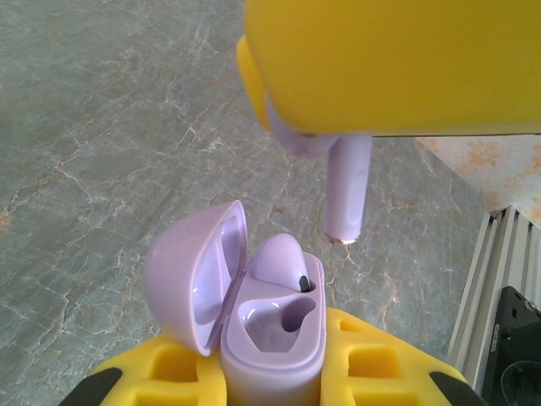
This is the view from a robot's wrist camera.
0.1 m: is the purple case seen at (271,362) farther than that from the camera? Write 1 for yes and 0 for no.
0
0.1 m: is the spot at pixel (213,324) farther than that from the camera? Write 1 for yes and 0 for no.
0
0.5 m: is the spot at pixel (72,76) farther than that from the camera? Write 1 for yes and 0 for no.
0
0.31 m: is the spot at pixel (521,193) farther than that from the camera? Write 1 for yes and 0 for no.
1
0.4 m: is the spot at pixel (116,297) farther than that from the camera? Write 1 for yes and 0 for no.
0
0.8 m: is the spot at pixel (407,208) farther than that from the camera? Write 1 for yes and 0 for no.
0
